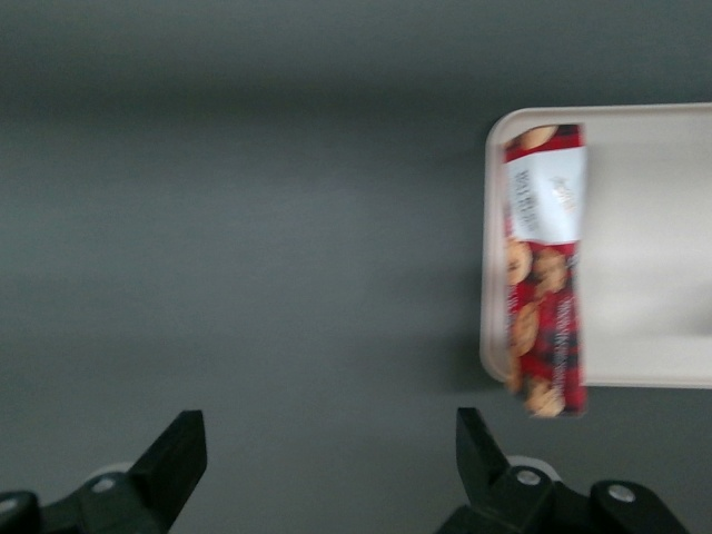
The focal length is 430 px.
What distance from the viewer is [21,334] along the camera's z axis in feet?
1.56

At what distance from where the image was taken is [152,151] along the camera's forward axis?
44.0cm

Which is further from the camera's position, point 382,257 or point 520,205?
point 382,257

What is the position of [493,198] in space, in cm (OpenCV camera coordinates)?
(12.8, -7.1, 41.1)

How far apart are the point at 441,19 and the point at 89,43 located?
0.35 meters

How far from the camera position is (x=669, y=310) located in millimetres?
413

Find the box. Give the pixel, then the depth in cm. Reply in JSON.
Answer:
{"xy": [545, 272], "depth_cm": 35.1}

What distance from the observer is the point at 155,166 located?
442mm

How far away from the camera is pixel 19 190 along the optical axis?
45.8cm

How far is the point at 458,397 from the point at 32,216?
492 millimetres

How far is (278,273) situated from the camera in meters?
0.45

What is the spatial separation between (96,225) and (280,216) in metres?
0.20

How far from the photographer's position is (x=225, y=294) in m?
0.45

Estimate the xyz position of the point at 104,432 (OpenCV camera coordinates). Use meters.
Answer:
(-0.285, 0.178, 0.479)

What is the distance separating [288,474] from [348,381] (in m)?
0.13

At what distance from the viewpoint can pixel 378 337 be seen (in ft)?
1.46

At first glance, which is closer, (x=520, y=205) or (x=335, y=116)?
(x=520, y=205)
